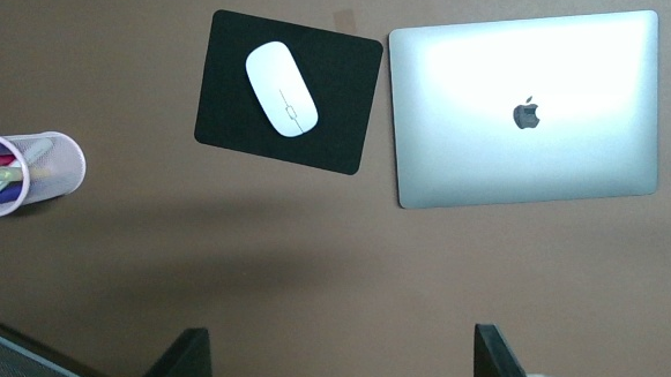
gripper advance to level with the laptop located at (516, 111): 0.36 m.
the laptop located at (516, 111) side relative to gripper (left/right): Right.
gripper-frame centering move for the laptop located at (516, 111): 0.18 m right, 0.10 m up.
